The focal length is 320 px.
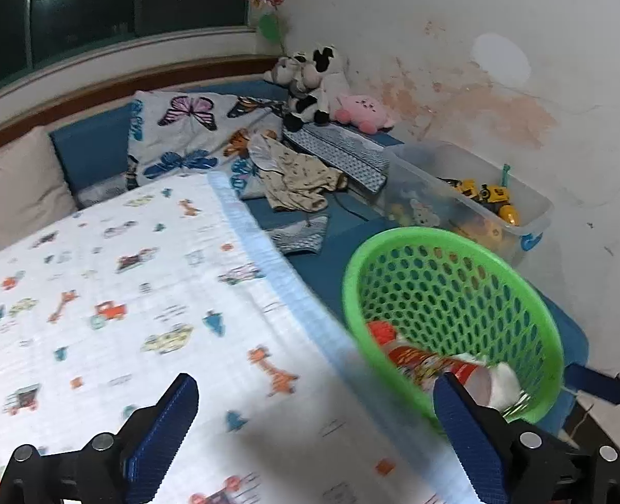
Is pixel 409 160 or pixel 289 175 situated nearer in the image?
pixel 409 160

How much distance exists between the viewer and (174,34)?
1.409 m

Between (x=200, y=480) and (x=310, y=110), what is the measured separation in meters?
1.239

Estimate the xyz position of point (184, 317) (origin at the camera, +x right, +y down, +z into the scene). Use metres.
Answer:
(-0.120, 0.060, 0.282)

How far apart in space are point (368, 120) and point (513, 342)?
3.112ft

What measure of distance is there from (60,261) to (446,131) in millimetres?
1077

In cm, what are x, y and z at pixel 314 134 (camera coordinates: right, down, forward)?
(1.7, -46.0, 118.8)

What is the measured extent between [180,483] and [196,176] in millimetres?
467

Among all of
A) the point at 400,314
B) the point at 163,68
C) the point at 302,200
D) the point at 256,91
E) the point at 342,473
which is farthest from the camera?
the point at 163,68

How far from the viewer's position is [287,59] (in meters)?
1.208

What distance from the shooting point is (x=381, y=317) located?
457 mm

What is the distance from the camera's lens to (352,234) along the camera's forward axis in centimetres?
92.4

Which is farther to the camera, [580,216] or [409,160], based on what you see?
[409,160]

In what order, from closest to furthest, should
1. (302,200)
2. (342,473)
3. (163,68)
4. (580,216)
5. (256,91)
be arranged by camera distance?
1. (342,473)
2. (580,216)
3. (302,200)
4. (256,91)
5. (163,68)

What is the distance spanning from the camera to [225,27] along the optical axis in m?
1.557

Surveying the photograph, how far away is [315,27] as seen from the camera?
48.70 inches

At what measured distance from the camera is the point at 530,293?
1.104ft

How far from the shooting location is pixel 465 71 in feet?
2.597

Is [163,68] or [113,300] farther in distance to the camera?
[163,68]

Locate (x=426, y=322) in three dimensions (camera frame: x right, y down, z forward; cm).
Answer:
(18.5, 10.9, 47.0)

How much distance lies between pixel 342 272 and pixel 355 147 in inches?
19.25

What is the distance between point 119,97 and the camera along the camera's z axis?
1.115 meters

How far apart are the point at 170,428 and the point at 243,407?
0.507 ft
